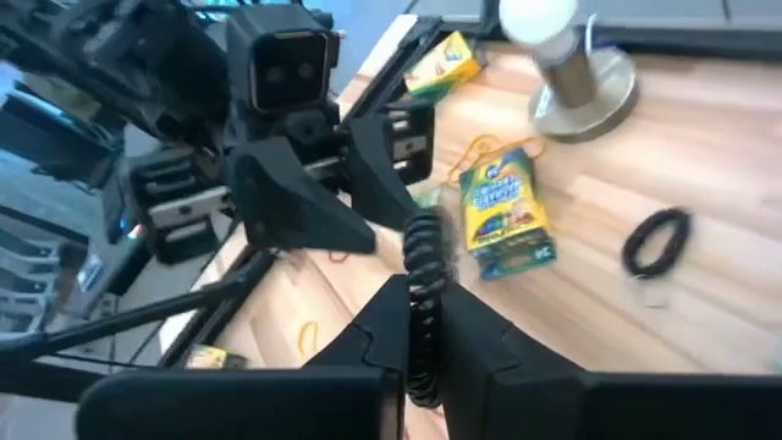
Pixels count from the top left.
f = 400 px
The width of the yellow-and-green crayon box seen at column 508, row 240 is 0.074 metres.
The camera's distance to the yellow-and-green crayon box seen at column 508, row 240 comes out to 0.352 metres.
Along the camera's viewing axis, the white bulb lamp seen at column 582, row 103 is 0.370 metres out.
